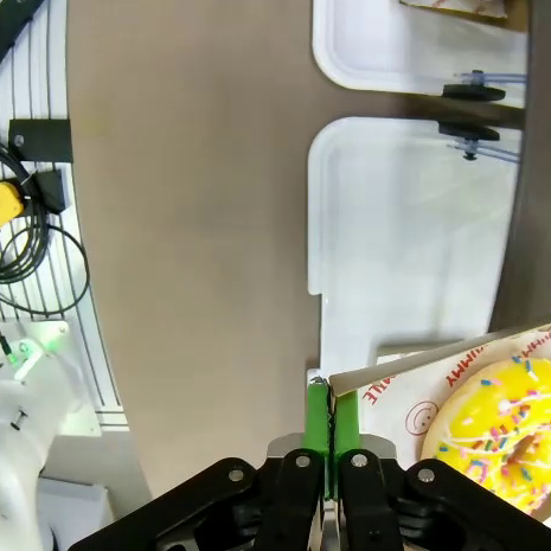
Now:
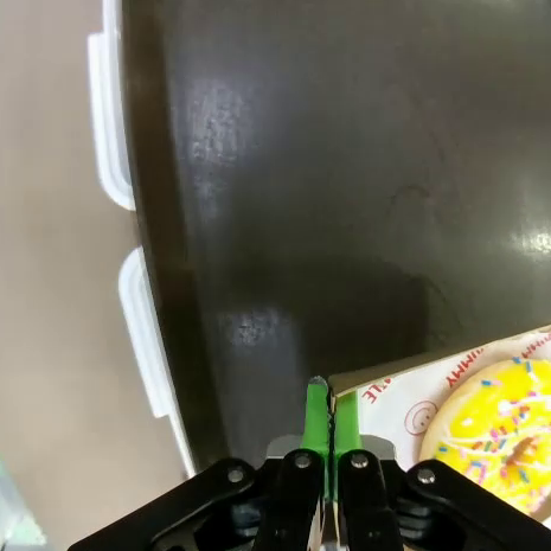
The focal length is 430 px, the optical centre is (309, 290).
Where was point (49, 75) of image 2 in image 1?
out of view
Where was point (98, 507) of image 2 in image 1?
[202, 391]
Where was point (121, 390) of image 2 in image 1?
[270, 263]
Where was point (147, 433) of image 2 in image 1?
[284, 312]
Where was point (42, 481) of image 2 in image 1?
[145, 358]
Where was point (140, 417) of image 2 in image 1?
[282, 294]
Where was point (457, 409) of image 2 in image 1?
moved
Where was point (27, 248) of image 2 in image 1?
[203, 100]
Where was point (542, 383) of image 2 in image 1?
moved
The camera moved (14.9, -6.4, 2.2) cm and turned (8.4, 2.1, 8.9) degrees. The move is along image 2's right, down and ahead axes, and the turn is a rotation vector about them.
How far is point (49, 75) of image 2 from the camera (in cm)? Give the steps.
Same point in image 1: out of view, so can't triangulate
Depth ≈ 33.2 cm
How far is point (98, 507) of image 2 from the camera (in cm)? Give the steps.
Same point in image 1: (202, 391)
Lens distortion: too large to triangulate
Depth ≈ 46.1 cm
